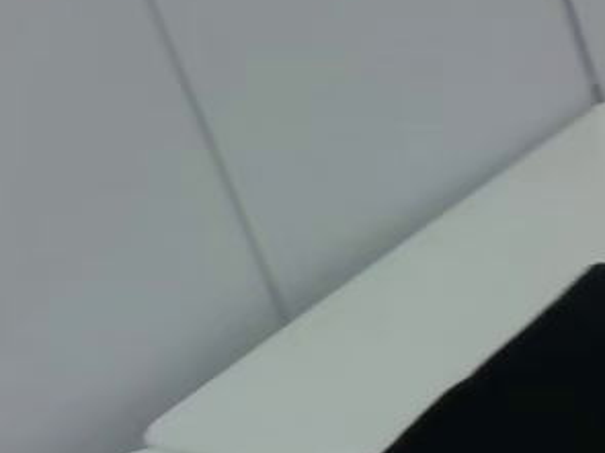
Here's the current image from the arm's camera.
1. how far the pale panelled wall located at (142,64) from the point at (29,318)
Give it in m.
0.208
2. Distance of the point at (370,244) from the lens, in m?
1.060
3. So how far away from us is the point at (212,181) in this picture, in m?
0.968
